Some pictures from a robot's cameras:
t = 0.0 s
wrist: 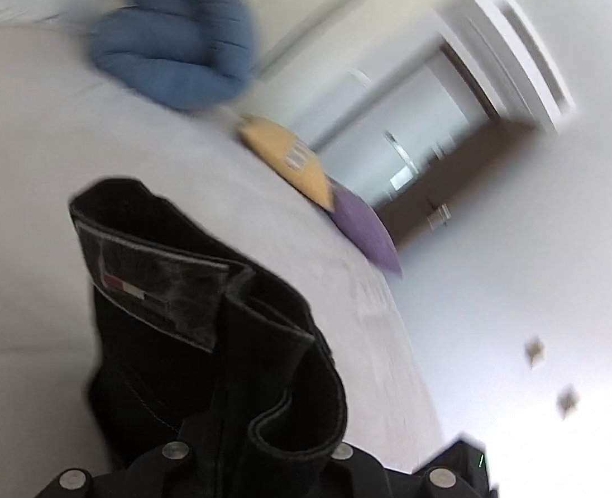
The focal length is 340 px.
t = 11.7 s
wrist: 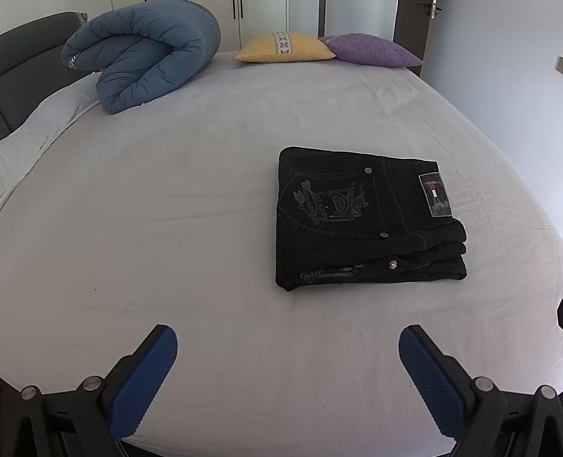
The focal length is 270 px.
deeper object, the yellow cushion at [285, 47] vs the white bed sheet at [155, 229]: The yellow cushion.
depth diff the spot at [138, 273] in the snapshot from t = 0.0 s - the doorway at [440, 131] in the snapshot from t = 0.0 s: -2.70 meters.
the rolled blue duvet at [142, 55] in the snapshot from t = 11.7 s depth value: 0.69 meters.
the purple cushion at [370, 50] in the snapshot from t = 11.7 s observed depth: 0.85 meters.
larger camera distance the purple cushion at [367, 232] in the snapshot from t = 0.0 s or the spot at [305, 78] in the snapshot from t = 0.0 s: The spot at [305, 78] in the snapshot from t = 0.0 s.
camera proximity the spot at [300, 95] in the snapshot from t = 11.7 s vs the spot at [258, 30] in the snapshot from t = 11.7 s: The spot at [300, 95] in the snapshot from t = 11.7 s.
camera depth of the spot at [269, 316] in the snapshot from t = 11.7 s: 0.27 meters.
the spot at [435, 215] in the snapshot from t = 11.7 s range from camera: 0.34 meters.
